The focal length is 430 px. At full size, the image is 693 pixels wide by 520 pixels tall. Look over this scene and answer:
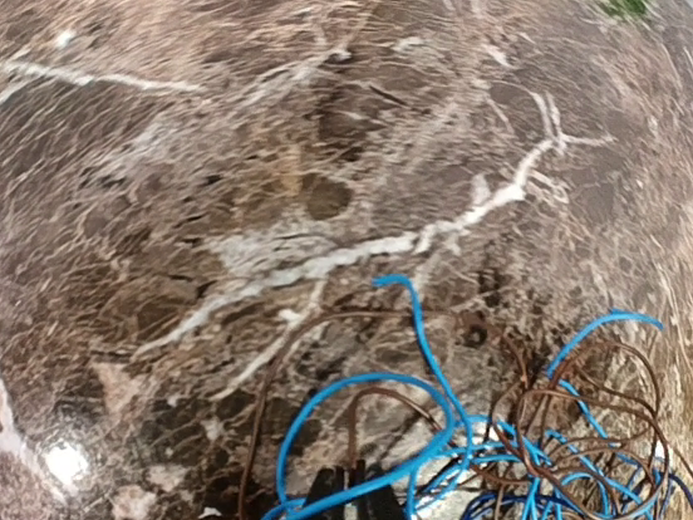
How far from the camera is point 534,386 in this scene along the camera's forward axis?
141 mm

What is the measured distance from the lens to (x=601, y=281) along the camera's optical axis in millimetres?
162

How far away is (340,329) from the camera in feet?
0.416

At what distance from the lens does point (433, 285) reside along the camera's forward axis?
0.139 metres

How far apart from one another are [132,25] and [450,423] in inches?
6.91

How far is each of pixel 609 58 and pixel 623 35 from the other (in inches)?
1.77

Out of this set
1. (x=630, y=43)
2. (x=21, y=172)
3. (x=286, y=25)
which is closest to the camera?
(x=21, y=172)

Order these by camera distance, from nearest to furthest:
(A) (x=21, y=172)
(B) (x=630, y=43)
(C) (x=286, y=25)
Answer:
(A) (x=21, y=172) < (C) (x=286, y=25) < (B) (x=630, y=43)

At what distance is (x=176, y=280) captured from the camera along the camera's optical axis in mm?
117

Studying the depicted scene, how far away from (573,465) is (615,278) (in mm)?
84

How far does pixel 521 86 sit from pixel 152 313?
17.5 cm

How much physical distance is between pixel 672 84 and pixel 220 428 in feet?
1.124

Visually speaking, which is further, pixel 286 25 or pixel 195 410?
pixel 286 25

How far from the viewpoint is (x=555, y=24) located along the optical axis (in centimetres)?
19.9

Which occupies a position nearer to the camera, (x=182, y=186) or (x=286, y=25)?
(x=182, y=186)

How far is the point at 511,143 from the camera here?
0.163m

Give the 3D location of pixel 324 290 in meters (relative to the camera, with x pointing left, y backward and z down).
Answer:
(0.007, -0.128, 0.009)

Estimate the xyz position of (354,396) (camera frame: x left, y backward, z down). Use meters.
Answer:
(-0.002, -0.123, 0.040)

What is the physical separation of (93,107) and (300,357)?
106 millimetres

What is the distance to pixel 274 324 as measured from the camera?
0.122 metres

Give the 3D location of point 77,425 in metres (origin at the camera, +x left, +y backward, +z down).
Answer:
(0.076, -0.099, 0.047)

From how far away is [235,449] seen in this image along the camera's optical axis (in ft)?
0.362

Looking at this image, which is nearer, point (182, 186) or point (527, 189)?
point (182, 186)
